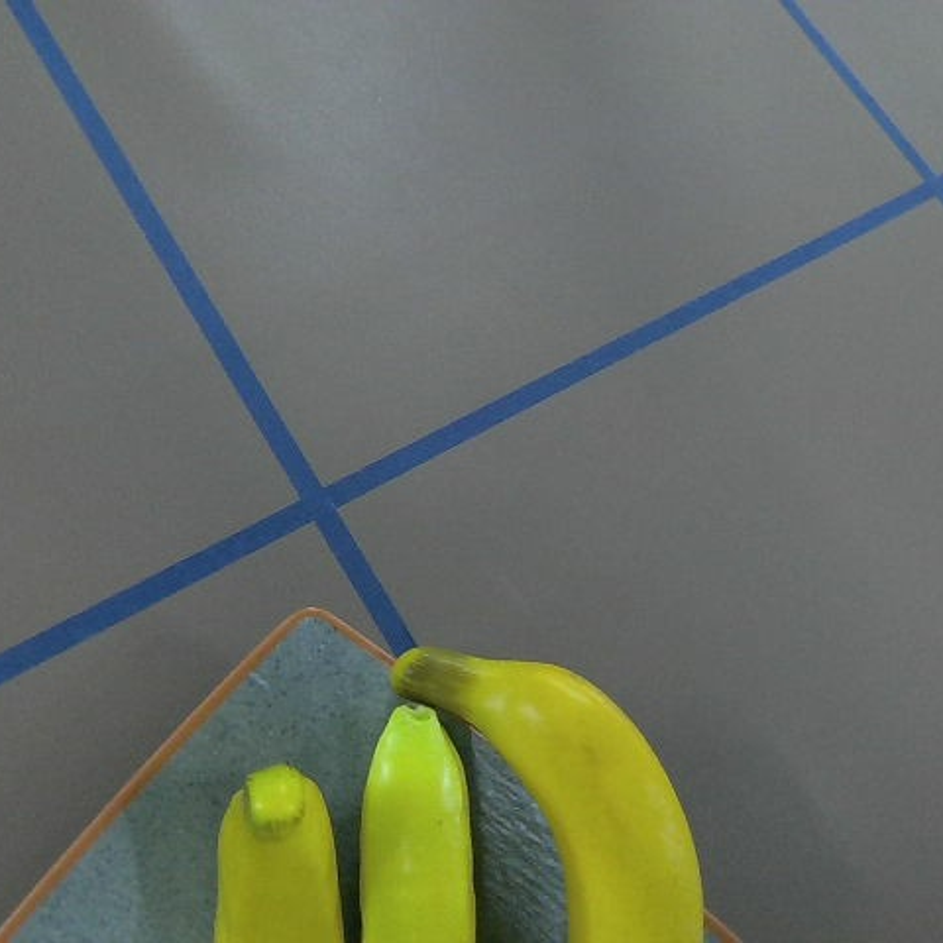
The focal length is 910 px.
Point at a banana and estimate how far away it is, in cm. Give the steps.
Pixel: (417, 898)
Edges: (362, 824), (468, 824)
Size in pixels = 468 − 362 = 106 px
True size ≈ 3.2 cm
Depth = focal length × true size ÷ size in pixels = 910 × 3.2 ÷ 106 = 27.5 cm
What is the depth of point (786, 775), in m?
0.383
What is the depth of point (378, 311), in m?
0.406
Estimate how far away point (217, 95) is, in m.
0.423
